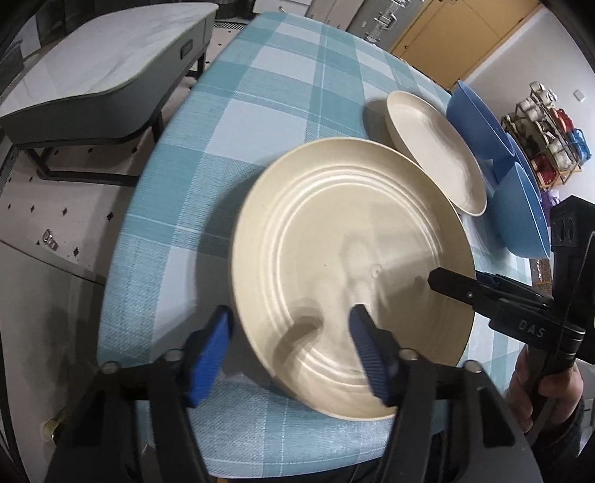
Say whether the large cream plate at (351,269) sits closer to the lens than the checked tablecloth at (279,109) does.

yes

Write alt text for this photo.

A robot gripper reaches towards dishes on a table with a checked cloth.

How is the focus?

The table and dishes are fairly clear, while the gripper fingers up close are blurry.

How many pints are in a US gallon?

8 pints

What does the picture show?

It shows a table set with plates and blue bowls, with dark gripper fingers in front and a hand holding a black device at the right.

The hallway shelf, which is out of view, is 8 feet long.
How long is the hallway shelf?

8 feet

